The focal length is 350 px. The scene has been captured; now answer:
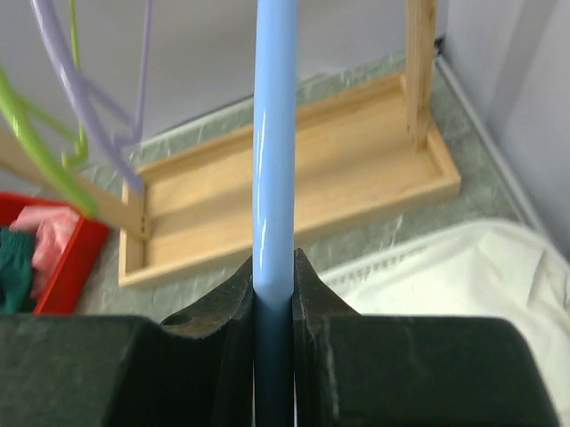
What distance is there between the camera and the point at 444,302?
41.5 centimetres

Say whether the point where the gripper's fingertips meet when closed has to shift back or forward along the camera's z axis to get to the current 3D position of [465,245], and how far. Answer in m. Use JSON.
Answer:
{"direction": "forward", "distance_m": 0.278}

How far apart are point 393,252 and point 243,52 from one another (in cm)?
47.1

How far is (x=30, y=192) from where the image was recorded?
85.3cm

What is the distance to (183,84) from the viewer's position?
0.70 m

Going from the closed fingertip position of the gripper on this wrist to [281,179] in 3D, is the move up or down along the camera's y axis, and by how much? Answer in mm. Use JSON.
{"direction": "up", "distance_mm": 27}

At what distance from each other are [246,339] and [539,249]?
410 mm

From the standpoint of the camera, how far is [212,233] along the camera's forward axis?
62.7cm

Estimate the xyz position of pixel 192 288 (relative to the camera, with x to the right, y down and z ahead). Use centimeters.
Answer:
(-17.0, 13.2, 59.9)

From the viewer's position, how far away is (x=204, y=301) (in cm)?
8.8

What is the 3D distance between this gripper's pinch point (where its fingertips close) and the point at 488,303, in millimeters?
352

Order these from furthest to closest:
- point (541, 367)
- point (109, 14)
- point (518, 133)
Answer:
point (109, 14)
point (518, 133)
point (541, 367)

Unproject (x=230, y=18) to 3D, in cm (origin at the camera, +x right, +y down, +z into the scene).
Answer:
(-10.6, -33.3, 59.6)

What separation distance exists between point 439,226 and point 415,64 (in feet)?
0.76

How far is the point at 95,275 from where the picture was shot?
67.5 centimetres

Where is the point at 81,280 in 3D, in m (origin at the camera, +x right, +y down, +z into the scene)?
(-0.403, 0.132, 0.663)

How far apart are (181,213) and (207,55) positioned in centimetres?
30.1

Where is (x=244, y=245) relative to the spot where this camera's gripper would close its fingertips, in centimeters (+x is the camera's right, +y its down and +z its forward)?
(-6.9, 3.3, 39.4)

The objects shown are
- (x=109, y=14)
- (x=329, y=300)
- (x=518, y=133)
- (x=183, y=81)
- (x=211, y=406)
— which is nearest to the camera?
(x=211, y=406)

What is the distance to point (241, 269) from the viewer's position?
113 mm

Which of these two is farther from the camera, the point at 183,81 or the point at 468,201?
the point at 183,81

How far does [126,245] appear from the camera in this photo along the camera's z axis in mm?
617

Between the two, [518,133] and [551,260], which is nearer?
[551,260]

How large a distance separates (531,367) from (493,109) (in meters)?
0.65

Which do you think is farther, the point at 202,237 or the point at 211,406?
the point at 202,237

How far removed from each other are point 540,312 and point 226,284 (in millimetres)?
412

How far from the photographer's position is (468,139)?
1.840 ft
